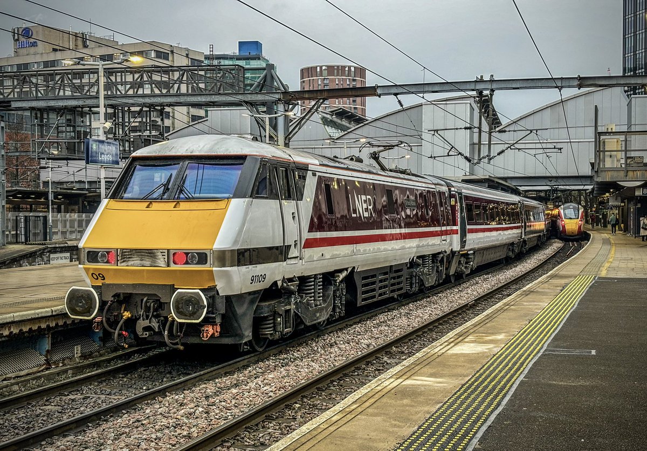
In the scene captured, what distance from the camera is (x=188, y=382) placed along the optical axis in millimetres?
9562

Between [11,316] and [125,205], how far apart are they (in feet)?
8.19

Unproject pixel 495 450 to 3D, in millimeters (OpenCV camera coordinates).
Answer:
(1678, 2192, 6551)

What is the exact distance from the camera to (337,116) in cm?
7631

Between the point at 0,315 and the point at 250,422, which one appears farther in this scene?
the point at 0,315

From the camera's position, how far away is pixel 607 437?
6.92 metres

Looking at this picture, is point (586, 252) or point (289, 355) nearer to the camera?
point (289, 355)

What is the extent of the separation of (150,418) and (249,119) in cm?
4742

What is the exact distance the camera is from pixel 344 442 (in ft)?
22.5

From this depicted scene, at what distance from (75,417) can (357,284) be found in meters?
8.32

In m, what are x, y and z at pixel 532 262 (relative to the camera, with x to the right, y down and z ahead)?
(10.62, 1.90, 34.19)

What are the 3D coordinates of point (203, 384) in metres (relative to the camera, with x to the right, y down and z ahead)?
(-1.71, 2.26, 9.56)

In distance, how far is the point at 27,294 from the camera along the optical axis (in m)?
14.2

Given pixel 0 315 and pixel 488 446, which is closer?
pixel 488 446

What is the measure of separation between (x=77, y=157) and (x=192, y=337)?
901 inches

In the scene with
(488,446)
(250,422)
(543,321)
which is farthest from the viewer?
(543,321)

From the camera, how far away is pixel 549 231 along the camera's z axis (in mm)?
57094

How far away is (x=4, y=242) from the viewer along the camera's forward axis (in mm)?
29891

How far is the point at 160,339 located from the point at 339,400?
2.89 m

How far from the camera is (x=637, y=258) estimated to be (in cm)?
3059

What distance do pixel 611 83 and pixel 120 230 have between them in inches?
731

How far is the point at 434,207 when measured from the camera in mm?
20500

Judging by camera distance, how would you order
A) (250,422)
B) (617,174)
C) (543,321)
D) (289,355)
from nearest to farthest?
1. (250,422)
2. (289,355)
3. (543,321)
4. (617,174)
